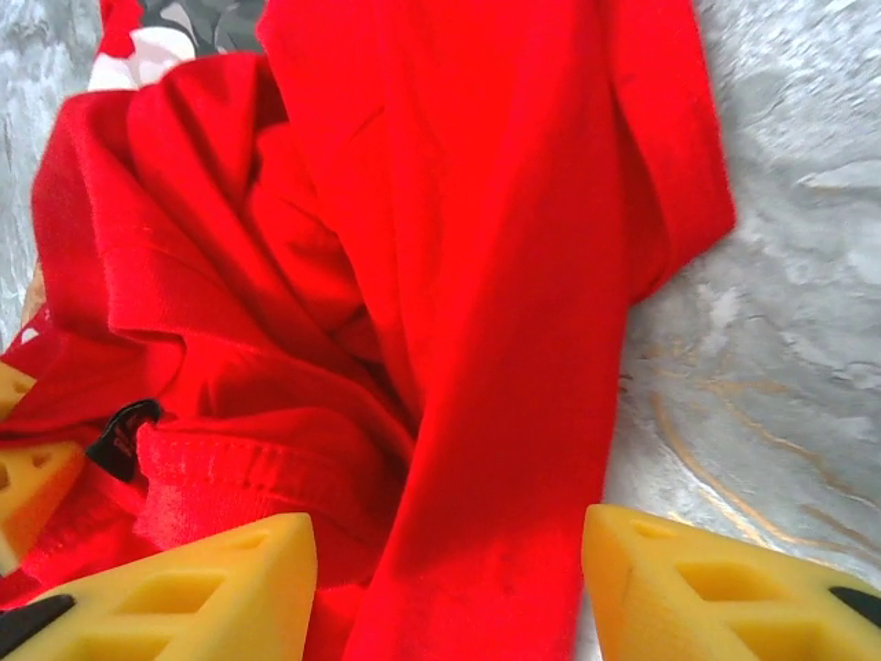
- lateral and vertical end effector move to the red cloth at [368, 244]: 2.0 centimeters to the left and 3.3 centimeters up
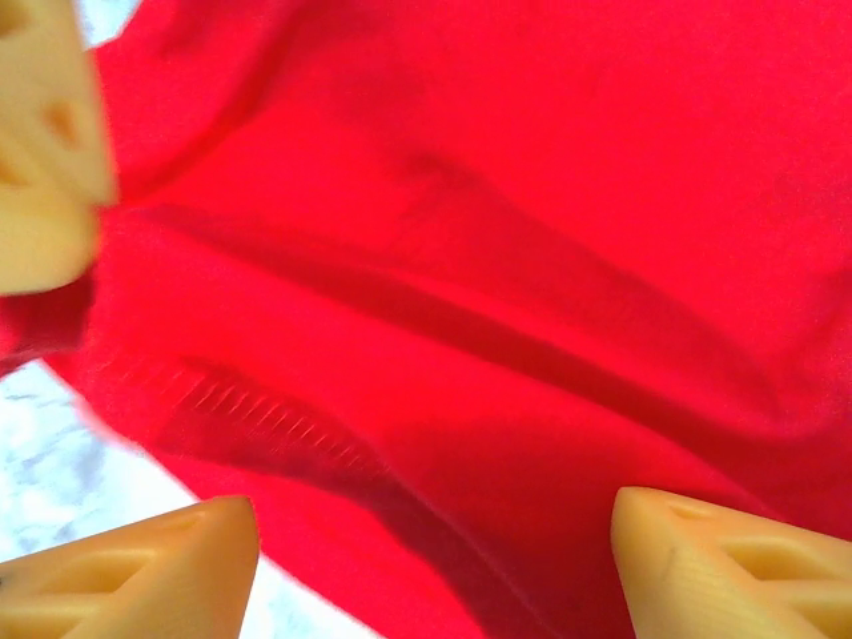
- lateral and vertical end effector move to the red cloth at [457, 269]: 0.9 centimeters to the right and 1.3 centimeters up
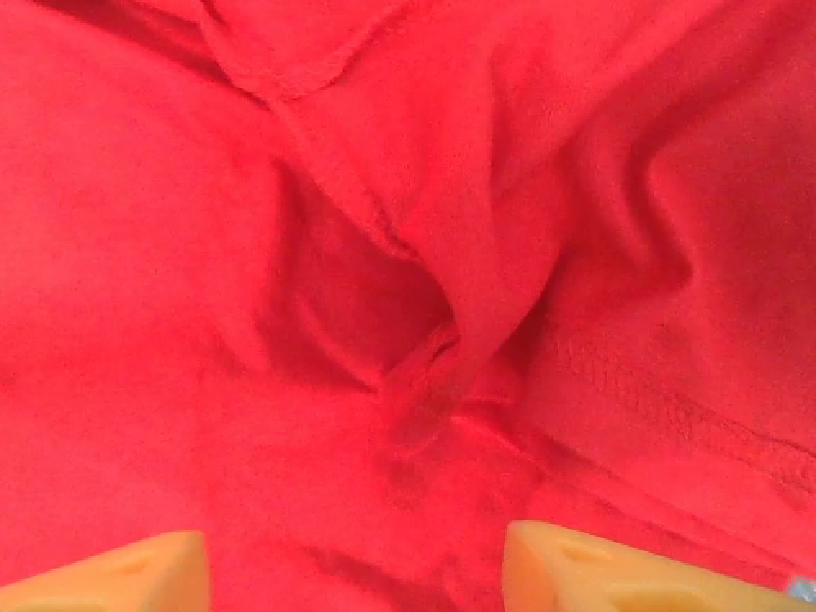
- lateral and vertical end effector move to the red cloth at [340, 249]: 0.3 centimeters to the left and 2.1 centimeters up
